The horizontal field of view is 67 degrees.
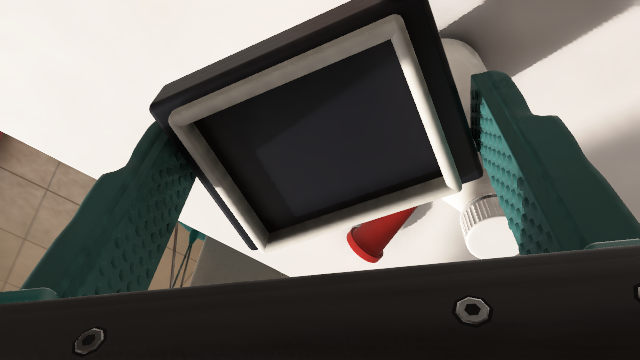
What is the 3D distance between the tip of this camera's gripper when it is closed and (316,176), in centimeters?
1.8

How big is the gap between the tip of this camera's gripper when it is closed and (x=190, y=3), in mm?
302

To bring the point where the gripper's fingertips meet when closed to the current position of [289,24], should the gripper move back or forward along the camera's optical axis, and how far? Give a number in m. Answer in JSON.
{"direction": "forward", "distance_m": 0.256}

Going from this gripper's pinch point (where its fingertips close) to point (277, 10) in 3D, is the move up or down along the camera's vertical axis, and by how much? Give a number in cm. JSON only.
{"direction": "up", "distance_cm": 12.3}

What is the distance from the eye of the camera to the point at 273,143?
138 mm

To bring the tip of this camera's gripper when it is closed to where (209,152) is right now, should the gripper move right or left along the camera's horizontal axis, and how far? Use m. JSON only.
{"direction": "left", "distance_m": 0.033}

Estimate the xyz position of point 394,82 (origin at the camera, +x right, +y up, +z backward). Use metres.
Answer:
(0.019, 0.025, -0.126)

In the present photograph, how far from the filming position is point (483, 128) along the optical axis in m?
0.131

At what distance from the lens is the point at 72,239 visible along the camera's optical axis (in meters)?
0.107

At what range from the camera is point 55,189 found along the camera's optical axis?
169.6cm

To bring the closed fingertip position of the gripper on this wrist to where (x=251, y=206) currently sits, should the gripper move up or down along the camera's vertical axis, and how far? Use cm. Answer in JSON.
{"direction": "down", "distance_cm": 2.6}

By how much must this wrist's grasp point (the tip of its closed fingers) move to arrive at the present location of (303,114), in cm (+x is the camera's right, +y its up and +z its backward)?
(-0.6, 0.0, 1.9)

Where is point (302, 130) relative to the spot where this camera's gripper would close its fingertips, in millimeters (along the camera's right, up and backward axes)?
(-7, -4, 16)

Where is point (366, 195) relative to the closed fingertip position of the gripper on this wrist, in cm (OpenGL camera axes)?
(1.3, -2.2, 0.4)

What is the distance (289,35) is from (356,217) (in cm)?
5.6

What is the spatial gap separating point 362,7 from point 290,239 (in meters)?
0.072

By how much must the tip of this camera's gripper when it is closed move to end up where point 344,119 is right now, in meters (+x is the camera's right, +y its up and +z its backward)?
(0.005, -0.001, 0.019)

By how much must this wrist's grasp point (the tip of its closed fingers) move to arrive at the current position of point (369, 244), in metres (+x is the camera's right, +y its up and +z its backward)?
(0.050, -0.085, -0.350)

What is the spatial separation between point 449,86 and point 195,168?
76mm

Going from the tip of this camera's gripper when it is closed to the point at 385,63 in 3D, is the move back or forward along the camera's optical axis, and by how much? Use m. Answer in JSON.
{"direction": "back", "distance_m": 0.029}
